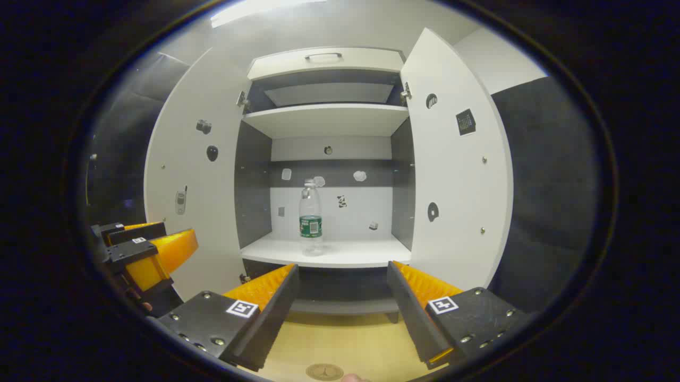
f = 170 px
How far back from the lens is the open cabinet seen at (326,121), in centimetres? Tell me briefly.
Roughly 48.6 cm.
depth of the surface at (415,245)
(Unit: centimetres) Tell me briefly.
About 35.3 cm from the camera.
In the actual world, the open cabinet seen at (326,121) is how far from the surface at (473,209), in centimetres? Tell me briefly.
Around 47.4 cm, point to point.
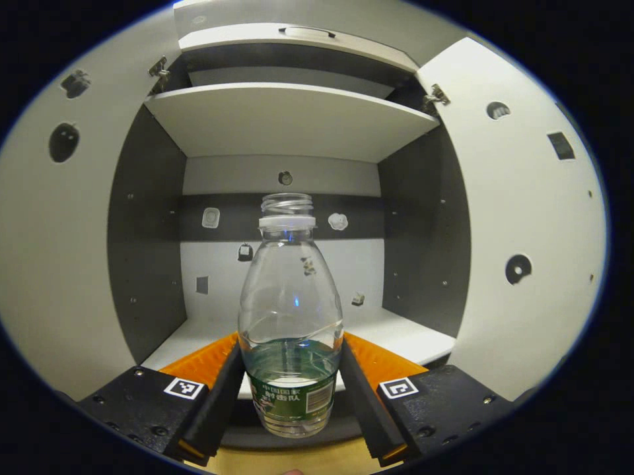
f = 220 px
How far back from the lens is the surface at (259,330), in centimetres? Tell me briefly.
Roughly 10.0 cm.
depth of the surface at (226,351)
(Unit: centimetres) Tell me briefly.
About 10.9 cm from the camera.
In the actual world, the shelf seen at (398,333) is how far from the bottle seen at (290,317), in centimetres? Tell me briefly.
Around 35.0 cm, point to point.
